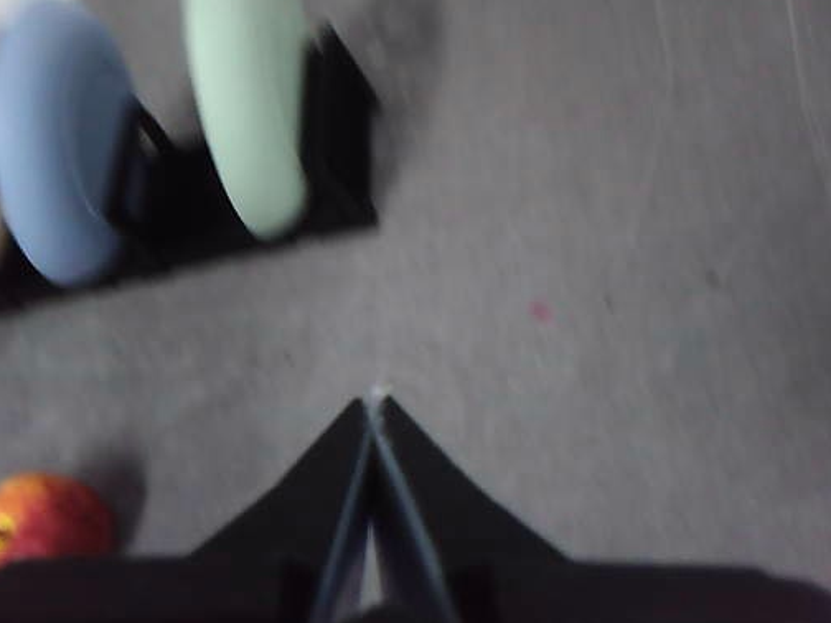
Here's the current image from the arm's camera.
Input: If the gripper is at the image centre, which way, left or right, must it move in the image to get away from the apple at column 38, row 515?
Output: Right.
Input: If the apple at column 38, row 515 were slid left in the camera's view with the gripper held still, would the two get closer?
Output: No.
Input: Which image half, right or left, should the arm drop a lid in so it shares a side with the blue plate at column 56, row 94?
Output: Left.
